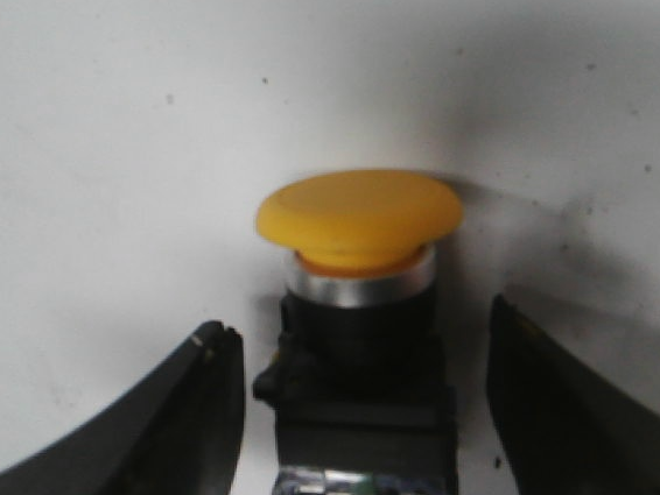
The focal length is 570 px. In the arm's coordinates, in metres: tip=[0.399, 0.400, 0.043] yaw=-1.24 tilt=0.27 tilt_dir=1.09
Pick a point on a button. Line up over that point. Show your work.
Button: at (362, 288)
Spot straight below the gripper: (365, 360)
Gap right in the image ~ 0.001 m
Gap up in the image ~ 0.020 m
Image right, in the arm's axes = (cos(yaw), sin(yaw)) = (cos(-1.24), sin(-1.24)) = (0.325, -0.946)
Image up, in the arm's axes = (-sin(yaw), cos(yaw)) = (0.946, 0.325)
Move = gap right * image right + gap up * image up = 0.001 * (0.325, -0.946) + 0.020 * (0.946, 0.325) = (0.019, 0.006) m
Goal = tip + move = (0.399, 0.400) + (0.019, 0.006) = (0.418, 0.406) m
Distance to move = sqrt(0.019**2 + 0.006**2) = 0.01992 m
Lined up already (within 0.02 m)? 0.01992 < 0.02, so yes
